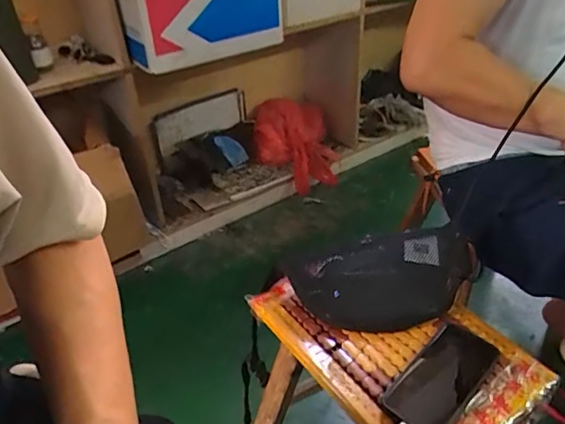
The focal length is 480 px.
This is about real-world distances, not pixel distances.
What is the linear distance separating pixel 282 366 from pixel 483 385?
32.7 cm

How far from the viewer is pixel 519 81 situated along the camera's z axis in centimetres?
68.1

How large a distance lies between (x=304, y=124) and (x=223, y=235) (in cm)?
50.3

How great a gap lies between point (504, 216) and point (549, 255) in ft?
0.29

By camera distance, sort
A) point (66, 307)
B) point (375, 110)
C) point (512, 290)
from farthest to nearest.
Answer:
point (375, 110) → point (512, 290) → point (66, 307)

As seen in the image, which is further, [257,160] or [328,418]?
[257,160]

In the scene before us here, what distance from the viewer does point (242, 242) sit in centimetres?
156.6

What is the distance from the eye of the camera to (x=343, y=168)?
1.89 m

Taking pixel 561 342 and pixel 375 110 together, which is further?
pixel 375 110

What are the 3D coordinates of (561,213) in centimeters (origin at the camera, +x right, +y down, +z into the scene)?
(41.5, 0.2, 71.8)

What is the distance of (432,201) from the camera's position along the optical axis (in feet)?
3.64

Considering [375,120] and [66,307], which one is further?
[375,120]

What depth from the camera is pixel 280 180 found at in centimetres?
167.5

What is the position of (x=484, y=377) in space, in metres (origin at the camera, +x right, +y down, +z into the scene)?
(0.254, 0.208, 0.608)

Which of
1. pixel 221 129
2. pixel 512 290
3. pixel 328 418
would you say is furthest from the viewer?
pixel 221 129

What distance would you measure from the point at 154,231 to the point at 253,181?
39.0 centimetres

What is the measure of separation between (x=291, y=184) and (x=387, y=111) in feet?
1.90

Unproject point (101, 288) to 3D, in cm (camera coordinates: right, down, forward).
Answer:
(-14.3, 6.0, 38.3)

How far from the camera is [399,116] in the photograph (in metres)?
1.96

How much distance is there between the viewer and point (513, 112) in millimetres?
660

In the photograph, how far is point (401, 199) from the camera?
1.66 metres

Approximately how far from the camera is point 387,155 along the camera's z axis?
186.8cm

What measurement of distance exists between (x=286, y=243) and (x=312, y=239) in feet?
0.30
